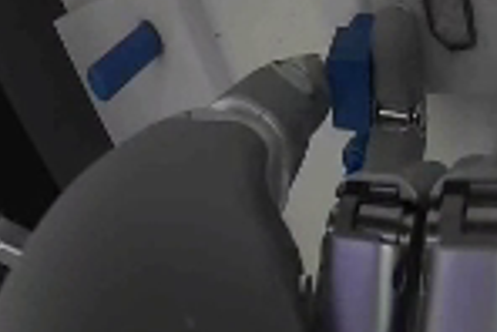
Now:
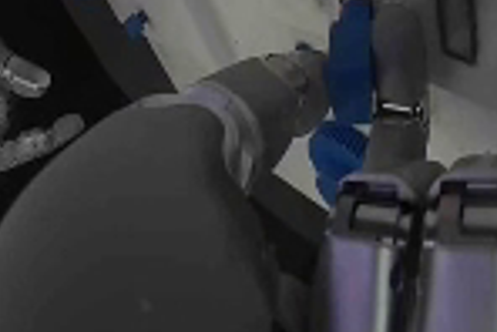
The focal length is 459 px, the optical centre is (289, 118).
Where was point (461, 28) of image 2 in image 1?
out of view
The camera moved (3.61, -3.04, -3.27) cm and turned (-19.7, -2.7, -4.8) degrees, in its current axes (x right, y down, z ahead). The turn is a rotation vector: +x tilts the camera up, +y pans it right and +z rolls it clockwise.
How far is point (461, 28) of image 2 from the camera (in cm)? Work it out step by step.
Match in image 1: out of view, so can't triangulate
Depth: about 11.9 cm
